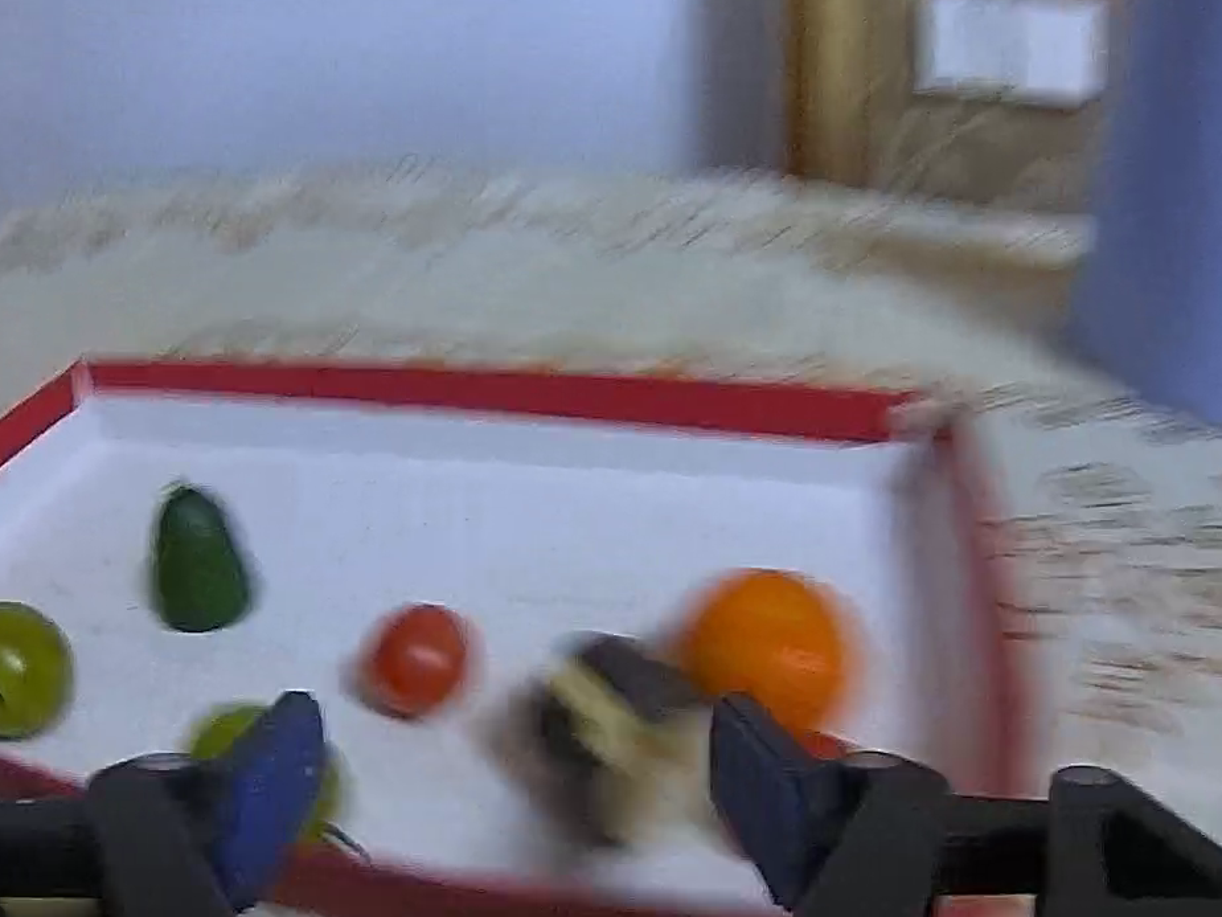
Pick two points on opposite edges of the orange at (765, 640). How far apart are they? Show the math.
Actual size ~ 3.8 cm
Opposite edges: (693, 608), (852, 679)
Apparent size = sqrt((852 - 693)**2 + (679 - 608)**2) = 174 px
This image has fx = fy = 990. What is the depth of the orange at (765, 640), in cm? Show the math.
Distance from the camera = focal length * actual size / apparent size = 990 * 3.8 / 174 = 21.6 cm
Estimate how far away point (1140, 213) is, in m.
0.340
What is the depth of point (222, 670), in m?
0.249
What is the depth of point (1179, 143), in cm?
31.2
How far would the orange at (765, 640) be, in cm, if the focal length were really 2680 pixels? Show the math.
Distance from the camera = focal length * actual size / apparent size = 2680 * 3.8 / 174 = 58.5 cm
